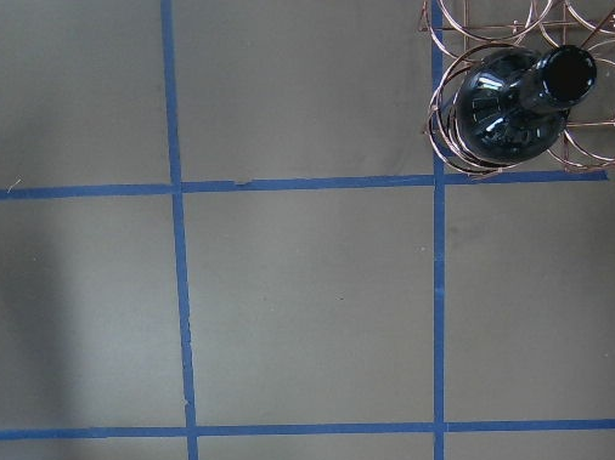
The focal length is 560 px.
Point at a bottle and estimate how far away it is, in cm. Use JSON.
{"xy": [515, 97], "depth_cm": 31.5}
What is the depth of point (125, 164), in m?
0.52
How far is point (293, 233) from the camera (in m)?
0.53
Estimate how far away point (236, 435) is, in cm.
55.8
